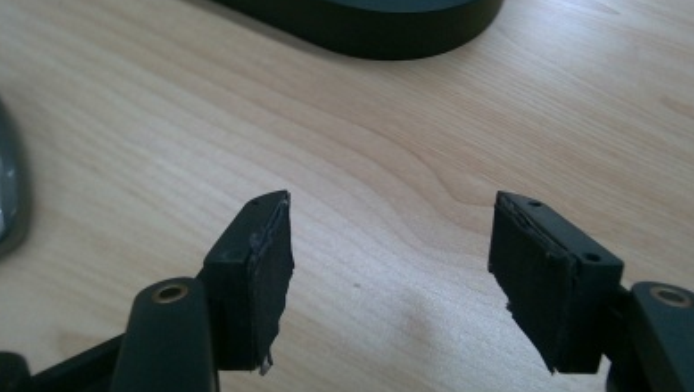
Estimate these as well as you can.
1. Range to the spot at column 256, row 330 (cm)? No need to be exact.
About 7 cm.
2. Range to the spot at column 204, row 177 (cm)? No need to be exact.
About 17 cm.
3. Range to the spot at column 302, row 218 (cm)? No need to be exact.
About 16 cm.
4. Range to the spot at column 594, row 106 (cm)? No need to be exact.
About 19 cm.
5. Range to the spot at column 377, row 351 (cm)? No need to be exact.
About 14 cm.
6. Range to the spot at column 4, row 209 (cm)? No need to be exact.
About 15 cm.
